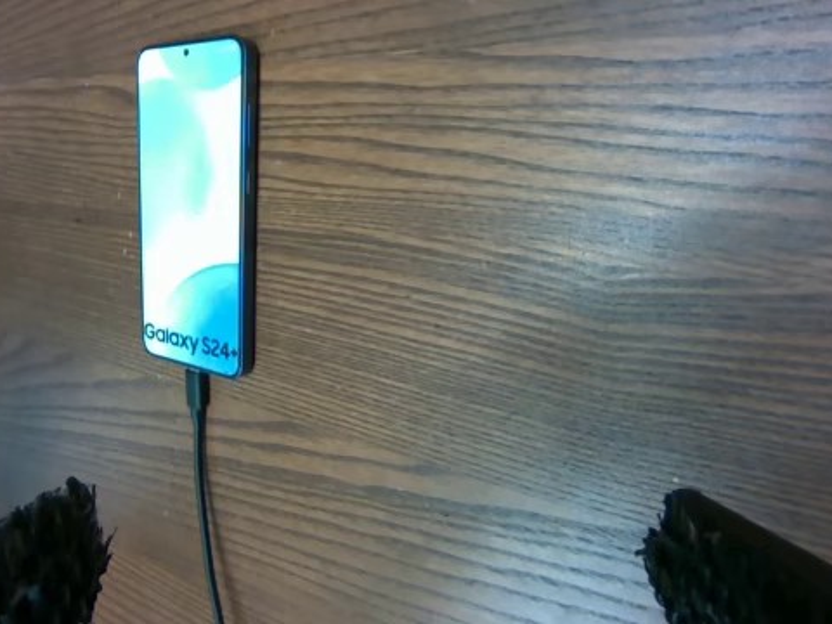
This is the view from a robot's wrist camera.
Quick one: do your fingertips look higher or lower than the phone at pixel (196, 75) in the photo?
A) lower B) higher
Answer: A)
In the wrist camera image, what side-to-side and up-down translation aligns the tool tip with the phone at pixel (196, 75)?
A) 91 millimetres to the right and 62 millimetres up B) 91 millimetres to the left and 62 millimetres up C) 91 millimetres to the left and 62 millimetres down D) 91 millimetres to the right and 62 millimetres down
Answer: B)
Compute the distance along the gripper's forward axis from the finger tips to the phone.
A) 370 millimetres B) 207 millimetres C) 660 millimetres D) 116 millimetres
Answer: B)
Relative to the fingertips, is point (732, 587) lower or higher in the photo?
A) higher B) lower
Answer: B)
